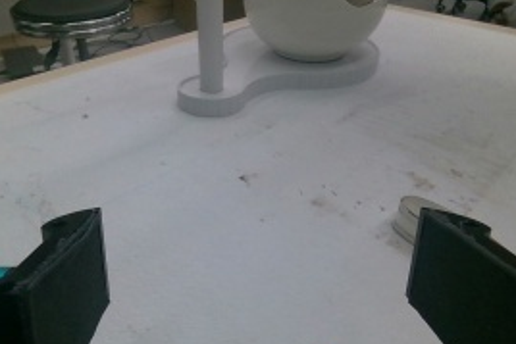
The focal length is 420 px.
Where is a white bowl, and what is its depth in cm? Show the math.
Position in the image: (310, 29)
Edge pixels: (253, 29), (372, 29)
Size in pixels = 372 - 253 = 119 px
Actual size: about 10.8 cm
Distance = focal length * actual size / size in pixels = 420 * 10.8 / 119 = 38.1 cm
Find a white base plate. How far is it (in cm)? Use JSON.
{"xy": [258, 72], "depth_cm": 38.1}
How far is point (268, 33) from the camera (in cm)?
38.4
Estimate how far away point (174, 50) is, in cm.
46.9
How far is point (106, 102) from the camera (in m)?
0.363
